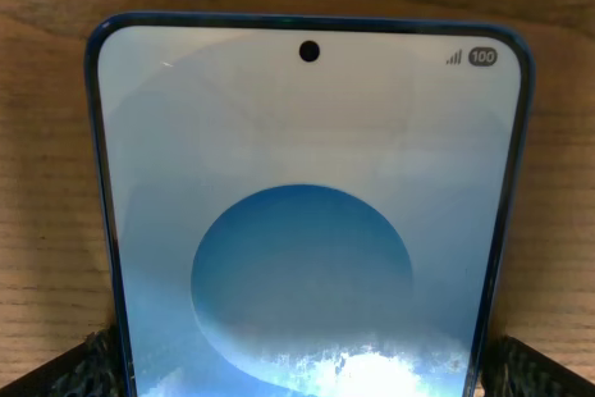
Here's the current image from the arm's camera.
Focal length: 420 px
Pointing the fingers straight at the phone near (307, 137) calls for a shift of 0.1 cm right and 5.1 cm up.
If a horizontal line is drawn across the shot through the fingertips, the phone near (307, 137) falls above it.
